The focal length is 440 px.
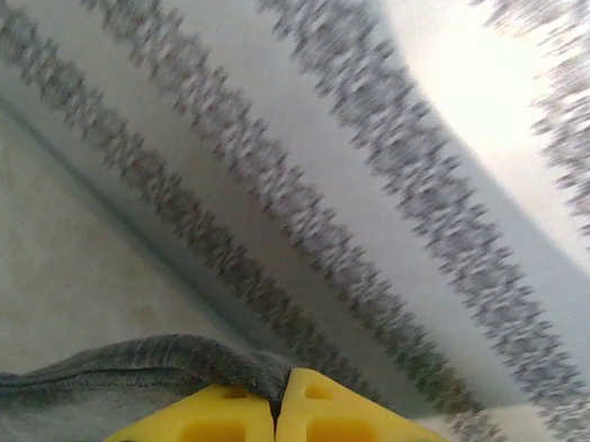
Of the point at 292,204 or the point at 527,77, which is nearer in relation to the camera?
the point at 527,77

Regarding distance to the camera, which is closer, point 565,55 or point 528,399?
point 565,55

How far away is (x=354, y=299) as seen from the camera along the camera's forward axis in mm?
557

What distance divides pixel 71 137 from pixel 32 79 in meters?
0.07

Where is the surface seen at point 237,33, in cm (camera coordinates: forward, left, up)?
(37.8, 5.0, 16.0)

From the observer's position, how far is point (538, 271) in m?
0.46

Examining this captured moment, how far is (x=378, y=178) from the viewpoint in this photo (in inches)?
17.16

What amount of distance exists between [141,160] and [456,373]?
1.605 ft

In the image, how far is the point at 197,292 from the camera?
604 mm

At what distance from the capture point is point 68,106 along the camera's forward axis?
1.536 feet

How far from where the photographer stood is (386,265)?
1.661 feet

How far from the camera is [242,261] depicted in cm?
56.2

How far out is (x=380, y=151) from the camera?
0.42m

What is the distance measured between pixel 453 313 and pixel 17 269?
48.0 centimetres

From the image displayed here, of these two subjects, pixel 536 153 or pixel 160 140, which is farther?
pixel 160 140

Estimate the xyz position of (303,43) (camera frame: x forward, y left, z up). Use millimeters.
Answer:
(371, -7, 147)

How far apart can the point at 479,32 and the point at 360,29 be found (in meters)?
0.09
